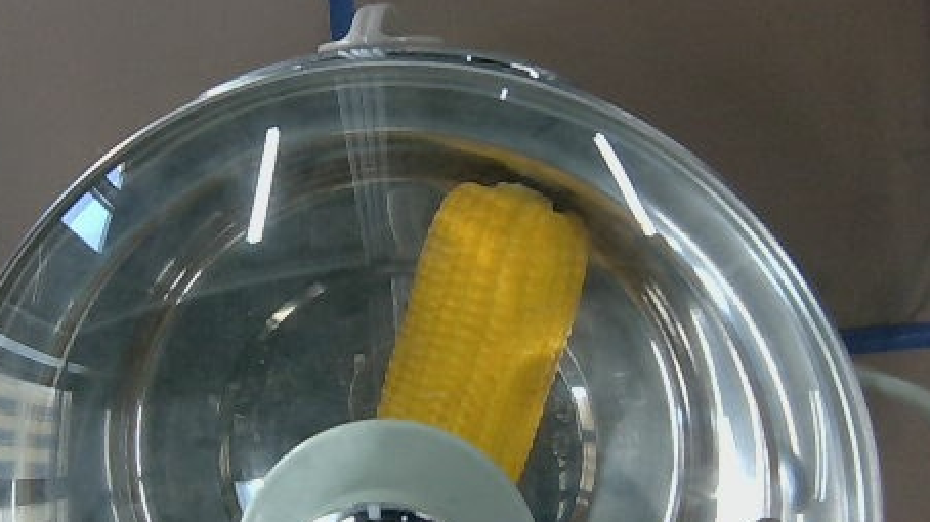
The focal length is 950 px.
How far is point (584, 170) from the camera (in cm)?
24.2
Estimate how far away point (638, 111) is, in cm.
36.2
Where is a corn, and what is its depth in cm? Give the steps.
Location: (500, 267)
Opposite edges: (412, 298), (562, 348)
Span in pixels = sqrt((562 - 412)^2 + (348 - 298)^2) = 158 px
Actual span: about 4.8 cm
Depth = focal length * actual span / span in pixels = 950 * 4.8 / 158 = 28.9 cm
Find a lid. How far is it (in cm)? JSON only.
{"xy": [201, 310], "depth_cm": 30.2}
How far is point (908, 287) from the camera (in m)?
0.357
